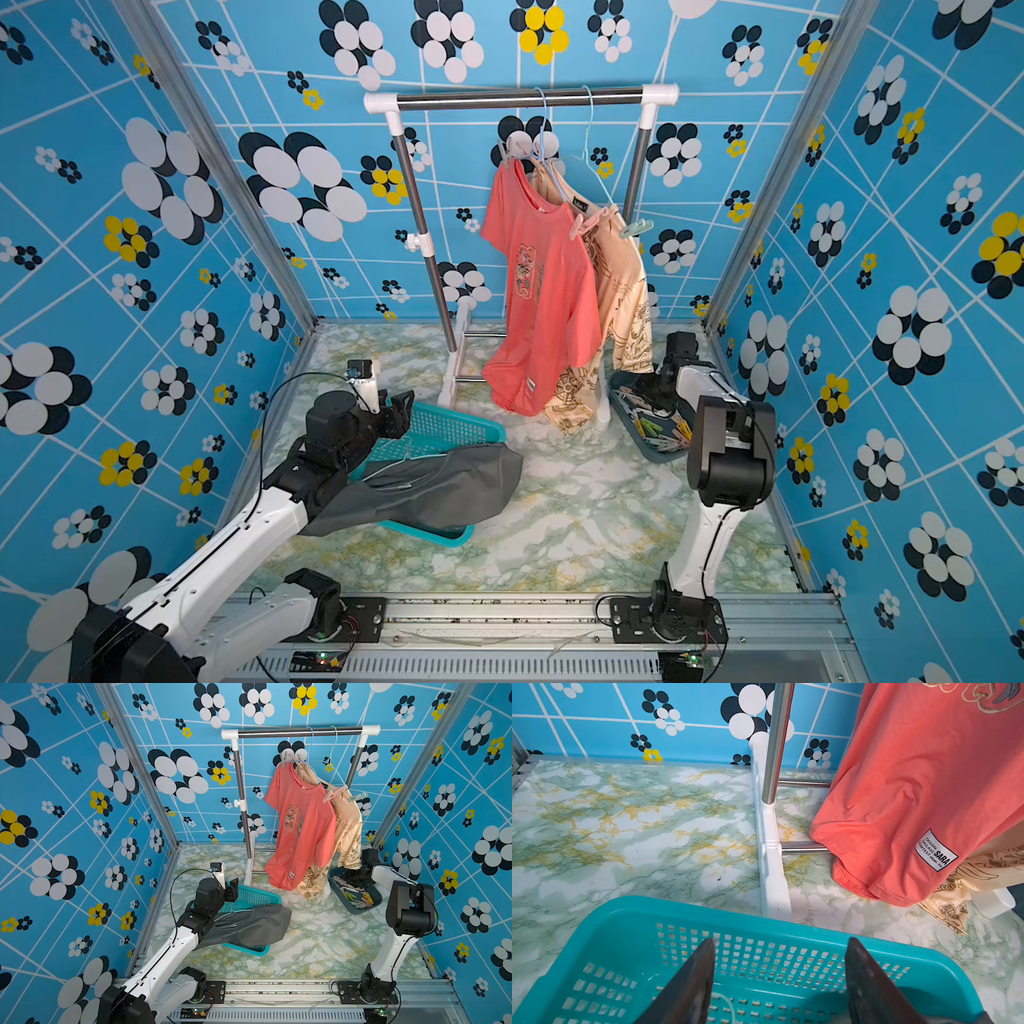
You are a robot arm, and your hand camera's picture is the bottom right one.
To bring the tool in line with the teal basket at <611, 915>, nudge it left.
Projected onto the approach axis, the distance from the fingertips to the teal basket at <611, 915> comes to 7.3 centimetres.
